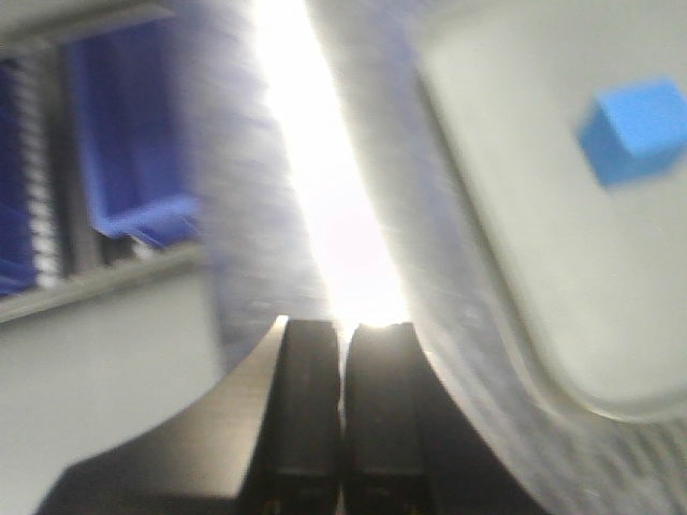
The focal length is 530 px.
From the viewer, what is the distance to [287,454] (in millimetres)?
81

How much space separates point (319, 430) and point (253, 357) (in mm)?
21

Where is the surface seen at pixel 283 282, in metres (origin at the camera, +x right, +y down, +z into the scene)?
(-0.025, 0.026, 0.281)

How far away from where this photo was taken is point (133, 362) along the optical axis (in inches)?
38.93

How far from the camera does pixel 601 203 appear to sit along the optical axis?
0.878 ft

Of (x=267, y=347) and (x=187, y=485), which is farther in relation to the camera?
(x=267, y=347)

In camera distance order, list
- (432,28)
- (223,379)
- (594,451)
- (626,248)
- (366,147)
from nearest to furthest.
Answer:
(223,379)
(594,451)
(626,248)
(366,147)
(432,28)

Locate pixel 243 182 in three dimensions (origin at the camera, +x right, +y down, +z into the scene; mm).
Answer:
(-51, -30, 312)

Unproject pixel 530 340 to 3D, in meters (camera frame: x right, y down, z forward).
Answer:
(0.094, 0.050, 0.249)

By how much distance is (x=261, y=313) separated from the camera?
0.906ft

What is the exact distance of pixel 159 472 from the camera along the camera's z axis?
6.3cm

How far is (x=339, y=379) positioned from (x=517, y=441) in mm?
172

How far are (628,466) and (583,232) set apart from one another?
0.106 m

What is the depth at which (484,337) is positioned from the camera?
25.4 cm

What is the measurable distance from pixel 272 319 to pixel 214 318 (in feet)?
0.110

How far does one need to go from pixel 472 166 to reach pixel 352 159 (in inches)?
2.68

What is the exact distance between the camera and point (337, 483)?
0.079m

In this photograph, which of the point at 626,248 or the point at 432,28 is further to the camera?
the point at 432,28

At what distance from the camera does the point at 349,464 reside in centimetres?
7.8

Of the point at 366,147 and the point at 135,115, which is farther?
the point at 135,115

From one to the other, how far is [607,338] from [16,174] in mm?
966

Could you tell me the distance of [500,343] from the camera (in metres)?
0.252

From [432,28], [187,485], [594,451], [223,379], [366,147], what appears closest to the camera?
[187,485]
